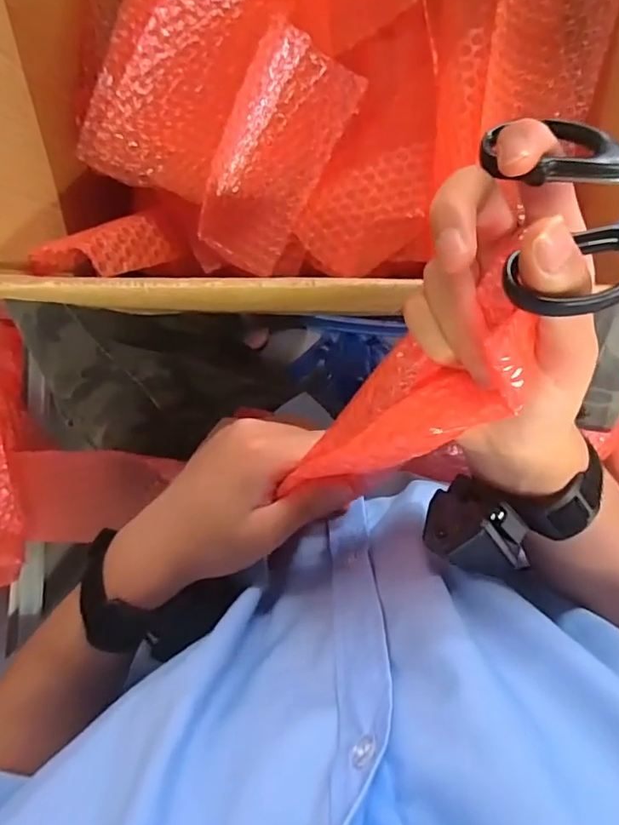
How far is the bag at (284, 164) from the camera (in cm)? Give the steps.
Edge pixels: (321, 52), (218, 256)
True size ≈ 16.9 cm
Apparent size = √((321 - 218)² + (256 - 52)²) = 229 px
Focal length ≈ 530 px
Distance from the camera = focal length × true size / apparent size = 530 × 16.9 / 229 = 39.1 cm
